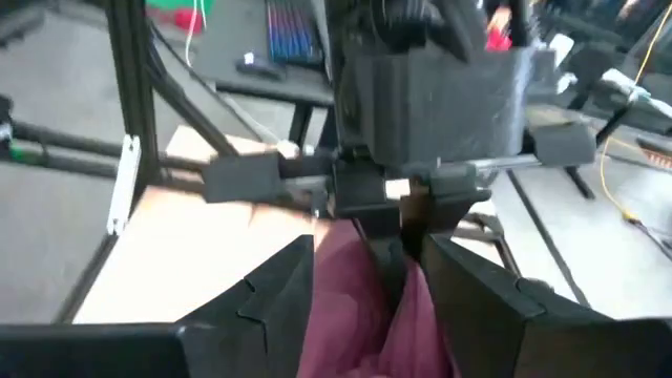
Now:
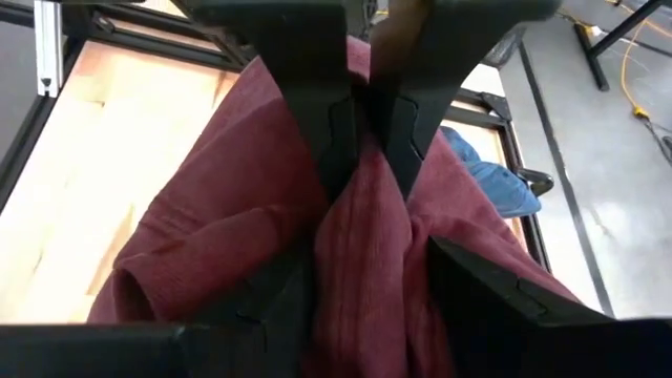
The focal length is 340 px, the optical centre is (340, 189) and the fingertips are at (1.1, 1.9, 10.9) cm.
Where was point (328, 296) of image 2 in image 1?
[392, 342]
